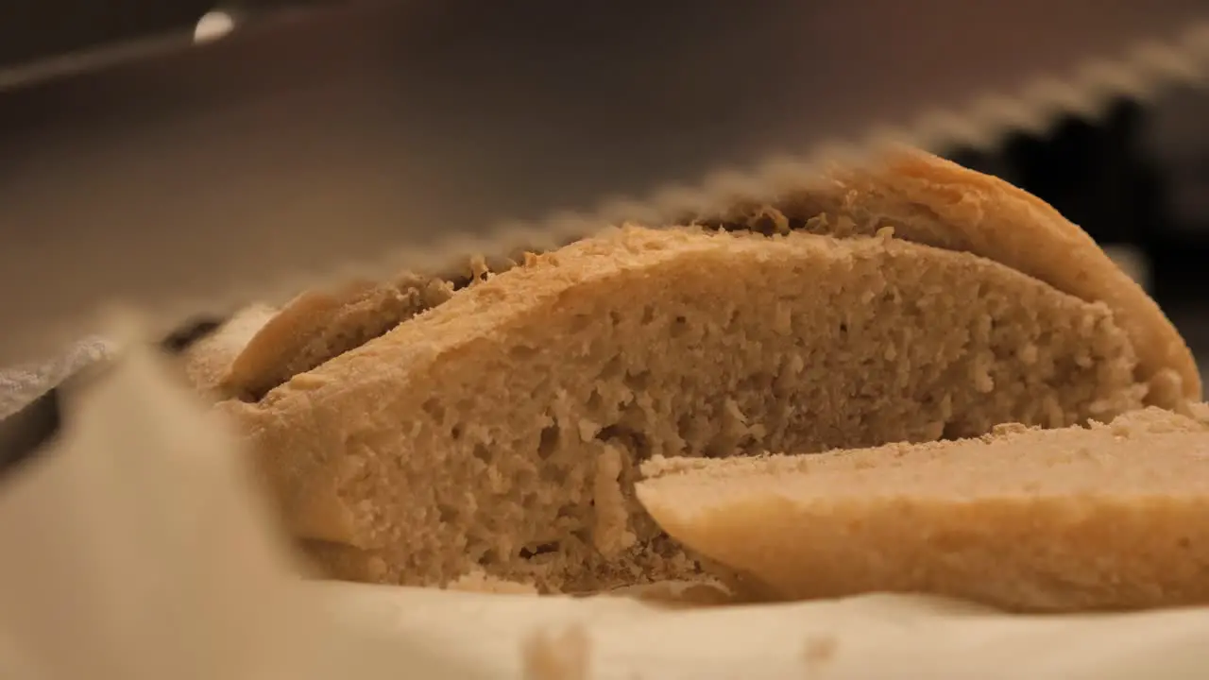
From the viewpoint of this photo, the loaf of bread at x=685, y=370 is 24.7 centimetres away.
